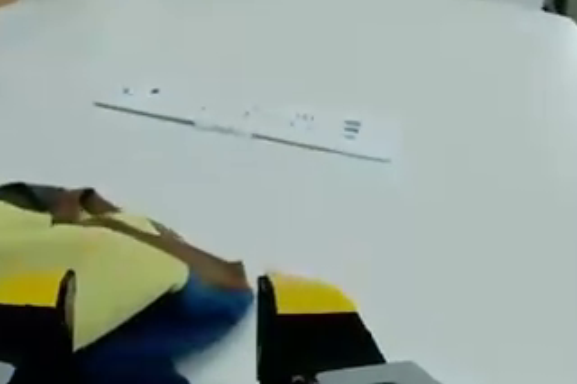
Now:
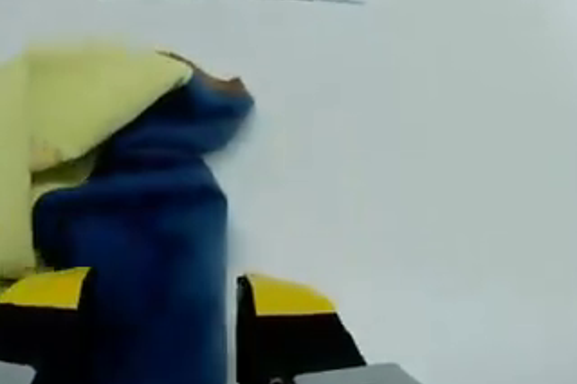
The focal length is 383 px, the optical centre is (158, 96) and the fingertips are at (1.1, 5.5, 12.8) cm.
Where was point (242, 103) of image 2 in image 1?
[241, 302]
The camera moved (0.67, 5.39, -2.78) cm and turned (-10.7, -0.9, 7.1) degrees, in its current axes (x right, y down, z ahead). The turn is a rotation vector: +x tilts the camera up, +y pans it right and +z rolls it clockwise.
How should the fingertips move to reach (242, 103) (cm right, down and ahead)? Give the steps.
Same point in image 1: (241, 302)
Lens distortion: too large to triangulate
Depth ≈ 20.6 cm
Right of the camera = (x - centre x) × depth / focal length = (242 - 158) × 20.6 / 383 = 4.5 cm
Down from the camera = (y - centre y) × depth / focal length = (103 - 96) × 20.6 / 383 = 0.4 cm
From the fingertips = (right, down, depth) - fingertips = (4.5, 0.4, 20.6) - (1.1, 5.5, 12.8) = (3.4, -5.1, 7.8) cm
Between the fingers? no
